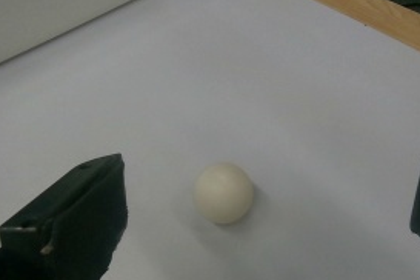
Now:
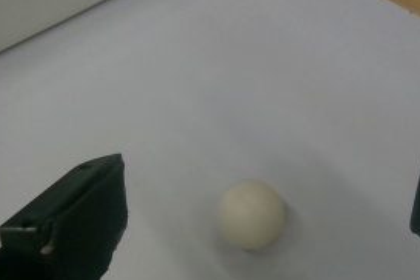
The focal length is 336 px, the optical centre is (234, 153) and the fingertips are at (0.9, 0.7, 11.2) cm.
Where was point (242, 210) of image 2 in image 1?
[216, 187]
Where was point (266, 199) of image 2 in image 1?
[237, 177]
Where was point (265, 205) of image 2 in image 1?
[235, 182]
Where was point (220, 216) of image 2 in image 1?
[197, 194]
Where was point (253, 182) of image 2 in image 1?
[225, 164]
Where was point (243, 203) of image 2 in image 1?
[217, 181]
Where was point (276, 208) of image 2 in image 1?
[246, 187]
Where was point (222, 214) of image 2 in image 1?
[199, 193]
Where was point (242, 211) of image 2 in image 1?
[215, 188]
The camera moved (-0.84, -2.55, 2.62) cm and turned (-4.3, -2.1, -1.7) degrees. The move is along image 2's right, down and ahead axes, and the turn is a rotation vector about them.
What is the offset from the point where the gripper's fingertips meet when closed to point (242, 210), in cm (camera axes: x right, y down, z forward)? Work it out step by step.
In image 1: (216, 187)
Lens distortion: small
Without the rotation = (216, 187) rotated by (4.3, 2.1, 1.7) degrees = (228, 161)
Parallax in y = 161 - 210 = -49 px
Pixels from centre = 161 - 153 = 8 px
Depth = (focal length * move down - pixels from centre * move ahead) / parallax = (336 * (-2.55) - 8 * 2.62) / (-49) = (-856.8 - 20.96) / (-49) = -877.76 / (-49) = 17.9 cm
Right of the camera = (x - centre x) * depth / focal length = (242 - 234) * 17.9 / 336 = 0.4 cm
Down from the camera = (y - centre y) * depth / focal length = (210 - 153) * 17.9 / 336 = 3.0 cm
From the fingertips = (right, down, depth) - fingertips = (0.4, 3.0, 17.9) - (0.9, 0.7, 11.2) = (-0.5, 2.3, 6.7) cm
If I closed now, would that point be between the fingertips? no
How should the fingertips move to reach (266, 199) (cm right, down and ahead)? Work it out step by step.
In image 1: (237, 177)
Lens distortion: small
Without the rotation = (237, 177) rotated by (4.3, 2.1, 1.7) degrees = (249, 152)
Parallax in y = 152 - 199 = -47 px
Pixels from centre = 152 - 153 = -1 px
Depth = (focal length * move down - pixels from centre * move ahead) / parallax = (336 * (-2.55) - (-1) * 2.62) / (-47) = (-856.8 - (-2.62)) / (-47) = -854.18 / (-47) = 18.2 cm
Right of the camera = (x - centre x) * depth / focal length = (266 - 234) * 18.2 / 336 = 1.7 cm
Down from the camera = (y - centre y) * depth / focal length = (199 - 153) * 18.2 / 336 = 2.5 cm
From the fingertips = (right, down, depth) - fingertips = (1.7, 2.5, 18.2) - (0.9, 0.7, 11.2) = (0.8, 1.8, 7.0) cm
If I closed now, would that point be between the fingertips? no
